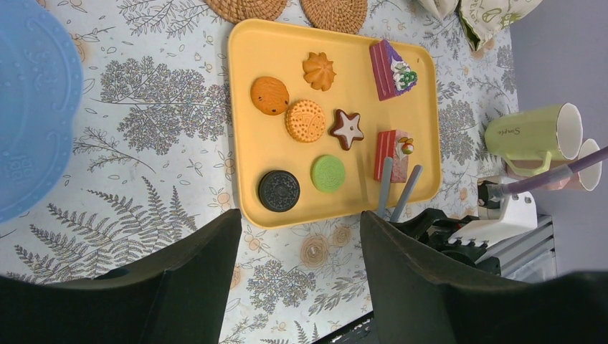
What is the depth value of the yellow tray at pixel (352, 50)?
About 15.4 inches
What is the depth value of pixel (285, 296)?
About 13.8 inches
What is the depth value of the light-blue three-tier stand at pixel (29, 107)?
About 9.4 inches
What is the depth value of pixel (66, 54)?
About 9.4 inches
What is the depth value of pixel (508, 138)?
About 19.1 inches
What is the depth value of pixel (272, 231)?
About 13.5 inches
